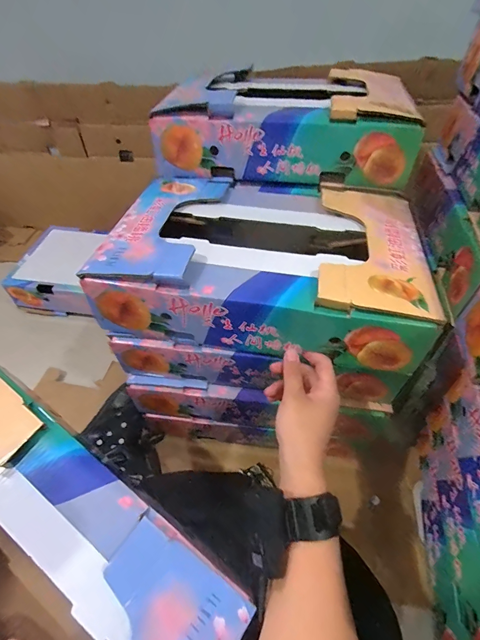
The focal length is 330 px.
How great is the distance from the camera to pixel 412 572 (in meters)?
0.51

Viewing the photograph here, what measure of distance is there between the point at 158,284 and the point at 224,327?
90 millimetres

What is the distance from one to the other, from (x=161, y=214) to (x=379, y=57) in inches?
23.54

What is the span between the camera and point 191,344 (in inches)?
16.98

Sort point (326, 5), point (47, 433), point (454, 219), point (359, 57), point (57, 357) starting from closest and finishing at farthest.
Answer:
point (47, 433), point (454, 219), point (326, 5), point (359, 57), point (57, 357)

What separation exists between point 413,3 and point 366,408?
751mm

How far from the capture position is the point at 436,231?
22.52 inches

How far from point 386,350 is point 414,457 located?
14.49 inches

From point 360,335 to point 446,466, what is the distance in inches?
10.96

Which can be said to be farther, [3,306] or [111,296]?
[3,306]

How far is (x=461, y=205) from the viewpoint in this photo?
0.51 m

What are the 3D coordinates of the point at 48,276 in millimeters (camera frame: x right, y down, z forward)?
(-502, -114, 875)

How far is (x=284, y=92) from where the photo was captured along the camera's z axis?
1.841ft

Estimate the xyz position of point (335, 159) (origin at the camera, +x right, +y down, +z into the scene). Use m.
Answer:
(0.144, -0.242, 0.502)

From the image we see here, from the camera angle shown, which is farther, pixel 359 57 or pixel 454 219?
pixel 359 57

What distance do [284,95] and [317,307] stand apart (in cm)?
41.5

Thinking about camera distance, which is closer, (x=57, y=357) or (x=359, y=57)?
(x=359, y=57)

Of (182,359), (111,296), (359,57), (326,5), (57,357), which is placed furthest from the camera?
(57,357)

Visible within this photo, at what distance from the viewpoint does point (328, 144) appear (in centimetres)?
48.9

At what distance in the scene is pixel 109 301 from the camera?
1.293 ft

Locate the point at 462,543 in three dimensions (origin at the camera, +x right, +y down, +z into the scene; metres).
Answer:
(0.271, 0.272, 0.404)

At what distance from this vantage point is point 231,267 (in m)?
0.39

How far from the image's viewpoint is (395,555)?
0.53m
